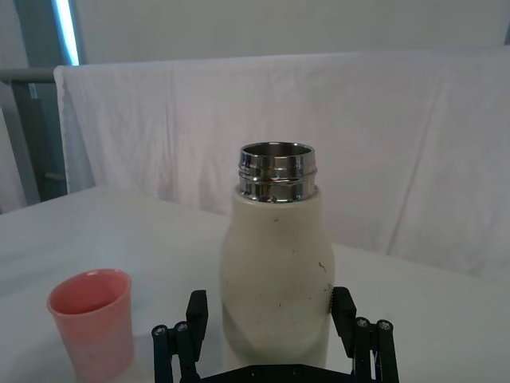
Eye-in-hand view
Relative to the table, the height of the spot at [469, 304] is 0 centimeters.
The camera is 25 centimeters above the table.
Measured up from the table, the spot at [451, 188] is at 11 centimeters.
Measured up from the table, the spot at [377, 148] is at 16 centimeters.
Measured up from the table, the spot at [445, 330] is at 0 centimeters.
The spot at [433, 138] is 18 centimeters above the table.
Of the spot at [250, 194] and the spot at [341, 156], the spot at [250, 194] is higher.
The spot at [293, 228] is 19 centimeters above the table.
